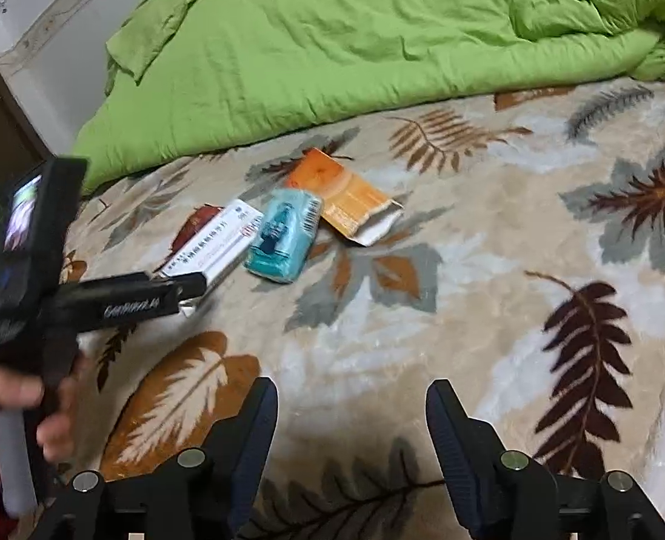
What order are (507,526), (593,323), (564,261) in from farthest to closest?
(564,261)
(593,323)
(507,526)

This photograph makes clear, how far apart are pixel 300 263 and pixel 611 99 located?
0.44 metres

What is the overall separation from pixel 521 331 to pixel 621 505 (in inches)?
6.24

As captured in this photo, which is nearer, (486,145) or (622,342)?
(622,342)

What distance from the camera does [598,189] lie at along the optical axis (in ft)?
0.82

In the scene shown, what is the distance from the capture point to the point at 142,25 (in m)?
0.55

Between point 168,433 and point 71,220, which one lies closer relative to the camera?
point 71,220

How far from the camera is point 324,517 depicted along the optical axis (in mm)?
161

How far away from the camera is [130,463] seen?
0.22 metres

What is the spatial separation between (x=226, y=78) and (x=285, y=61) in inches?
3.77

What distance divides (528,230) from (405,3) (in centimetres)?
44.2

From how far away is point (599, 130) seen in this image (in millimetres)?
306

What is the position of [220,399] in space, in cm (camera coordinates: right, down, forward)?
(-7.8, 8.8, 23.7)

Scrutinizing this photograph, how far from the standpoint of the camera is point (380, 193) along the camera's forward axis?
11.50 inches

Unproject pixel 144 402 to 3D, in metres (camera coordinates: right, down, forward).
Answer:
(-0.151, 0.103, 0.255)

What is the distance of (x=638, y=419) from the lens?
13.1cm

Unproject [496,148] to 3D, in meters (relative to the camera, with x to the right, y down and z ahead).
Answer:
(0.155, -0.119, 0.319)

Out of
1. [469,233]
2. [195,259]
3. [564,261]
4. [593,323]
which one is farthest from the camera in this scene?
[195,259]

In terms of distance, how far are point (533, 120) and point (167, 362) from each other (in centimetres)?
44.1

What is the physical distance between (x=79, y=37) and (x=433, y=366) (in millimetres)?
1239

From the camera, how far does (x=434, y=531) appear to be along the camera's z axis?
14.0cm

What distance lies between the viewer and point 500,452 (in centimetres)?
7.6
